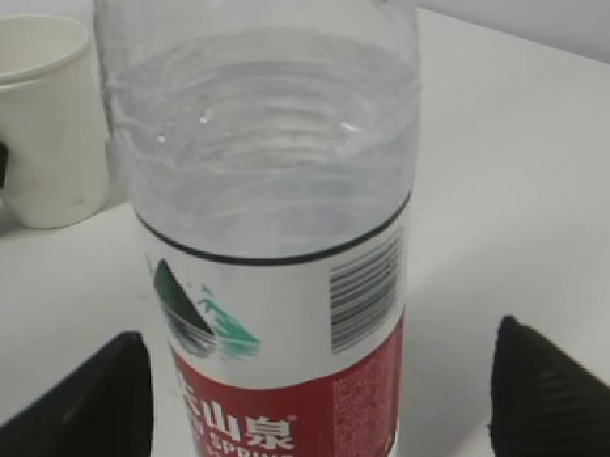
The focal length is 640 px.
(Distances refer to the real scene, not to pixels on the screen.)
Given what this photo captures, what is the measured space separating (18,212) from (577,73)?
0.376 m

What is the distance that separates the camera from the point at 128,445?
108mm

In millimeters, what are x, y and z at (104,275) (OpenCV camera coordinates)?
(-96, 23, 313)

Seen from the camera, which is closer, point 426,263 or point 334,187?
point 334,187

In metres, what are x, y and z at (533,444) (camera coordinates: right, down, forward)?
(0.036, 0.034, 0.099)

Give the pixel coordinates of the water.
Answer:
(266,143)

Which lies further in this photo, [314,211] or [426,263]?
[426,263]

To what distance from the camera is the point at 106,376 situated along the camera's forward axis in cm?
9.9

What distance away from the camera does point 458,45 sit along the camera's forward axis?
0.510m

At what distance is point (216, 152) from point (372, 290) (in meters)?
0.045

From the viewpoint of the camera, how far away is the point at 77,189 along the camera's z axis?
13.34 inches

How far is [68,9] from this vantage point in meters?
0.589

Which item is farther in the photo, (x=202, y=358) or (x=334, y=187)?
(x=202, y=358)

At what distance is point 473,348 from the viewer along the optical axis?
0.262 m

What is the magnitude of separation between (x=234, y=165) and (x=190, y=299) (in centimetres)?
3.2

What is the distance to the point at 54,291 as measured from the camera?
12.05 inches

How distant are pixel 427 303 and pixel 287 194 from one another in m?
0.179

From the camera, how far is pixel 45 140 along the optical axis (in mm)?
312
